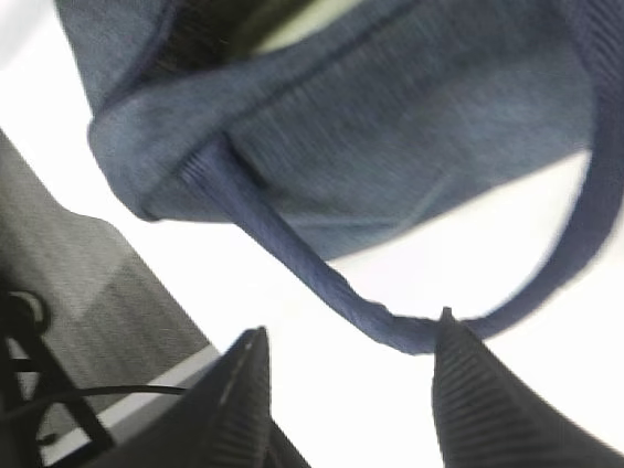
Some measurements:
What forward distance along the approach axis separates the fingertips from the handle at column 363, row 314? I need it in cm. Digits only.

4.9

